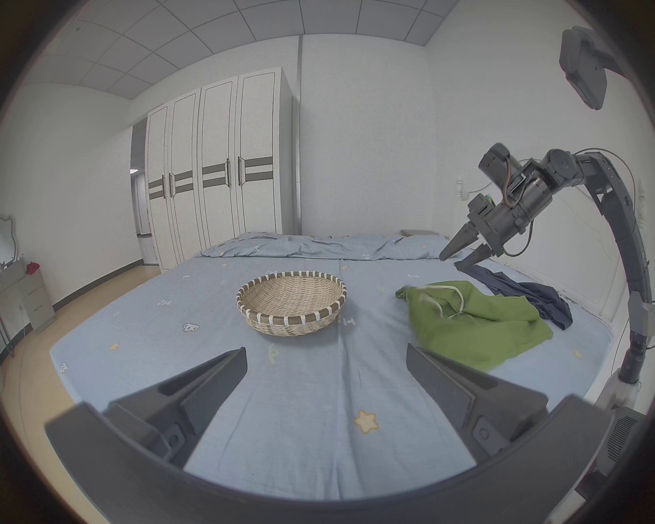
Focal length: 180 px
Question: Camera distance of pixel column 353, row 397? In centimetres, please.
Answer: 23.8

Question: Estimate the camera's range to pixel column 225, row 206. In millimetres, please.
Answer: 1369

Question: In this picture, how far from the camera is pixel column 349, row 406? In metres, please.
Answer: 0.223

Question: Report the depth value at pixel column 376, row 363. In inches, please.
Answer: 12.0

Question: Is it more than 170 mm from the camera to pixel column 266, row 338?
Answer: Yes

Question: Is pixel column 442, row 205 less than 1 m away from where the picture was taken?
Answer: No

